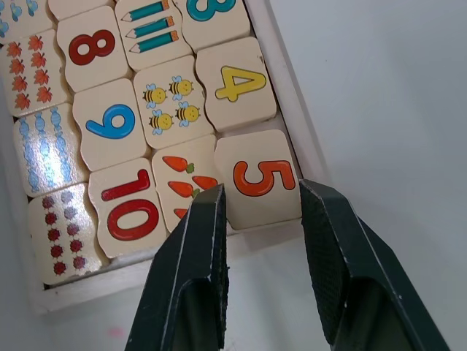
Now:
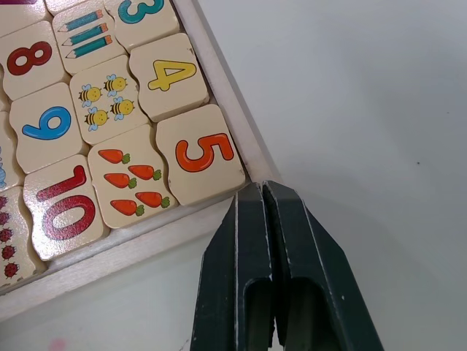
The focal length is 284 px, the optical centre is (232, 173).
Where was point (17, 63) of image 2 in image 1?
[79, 51]
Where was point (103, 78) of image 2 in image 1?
[169, 79]
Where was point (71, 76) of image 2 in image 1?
[135, 72]
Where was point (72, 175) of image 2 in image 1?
[136, 178]
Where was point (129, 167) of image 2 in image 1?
[193, 178]
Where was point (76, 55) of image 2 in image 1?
[140, 50]
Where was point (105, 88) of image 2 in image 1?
[170, 90]
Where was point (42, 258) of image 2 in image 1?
[108, 255]
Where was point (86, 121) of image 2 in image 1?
[150, 124]
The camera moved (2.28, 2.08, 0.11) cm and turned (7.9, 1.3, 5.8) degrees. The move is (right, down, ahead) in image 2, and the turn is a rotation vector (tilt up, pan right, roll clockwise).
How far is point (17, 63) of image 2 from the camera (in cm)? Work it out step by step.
Match in image 1: (79, 51)
Lens distortion: small
Without the rotation = (79, 51) rotated by (-7.9, -1.3, -5.8) degrees = (68, 109)
Disparity in x = 68 - 17 = 51 px
Pixels from centre = 68 - 232 = -164 px
Depth = (focal length * move right - pixels from centre * move ahead) / disparity = (284 * 2.28 - (-164) * 0.11) / 51 = (647.52 - (-18.04)) / 51 = 665.56 / 51 = 13.1 cm
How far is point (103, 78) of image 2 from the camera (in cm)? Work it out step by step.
Match in image 1: (169, 79)
Lens distortion: small
Without the rotation = (169, 79) rotated by (-7.9, -1.3, -5.8) degrees = (157, 127)
Disparity in x = 157 - 103 = 54 px
Pixels from centre = 157 - 232 = -75 px
Depth = (focal length * move right - pixels from centre * move ahead) / disparity = (284 * 2.28 - (-75) * 0.11) / 54 = (647.52 - (-8.25)) / 54 = 655.77 / 54 = 12.1 cm
